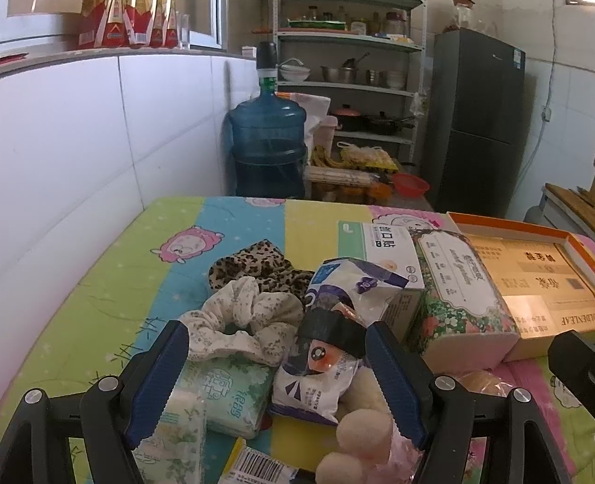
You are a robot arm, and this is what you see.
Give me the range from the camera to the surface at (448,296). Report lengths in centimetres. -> Roughly 19.6 cm.
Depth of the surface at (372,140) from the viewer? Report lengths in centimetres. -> Roughly 199.6 cm.
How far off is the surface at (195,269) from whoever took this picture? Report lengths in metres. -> Roughly 0.306 m.
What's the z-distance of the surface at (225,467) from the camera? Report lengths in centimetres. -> Roughly 13.1 cm.
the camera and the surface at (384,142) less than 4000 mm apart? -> Yes.
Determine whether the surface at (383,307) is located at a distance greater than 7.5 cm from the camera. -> Yes.
